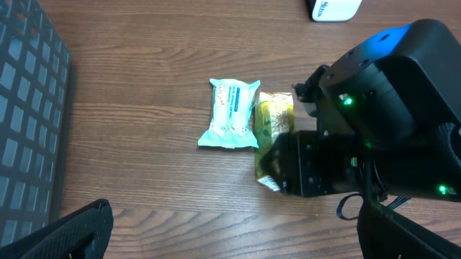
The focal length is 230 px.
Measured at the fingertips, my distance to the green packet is 24.9cm.
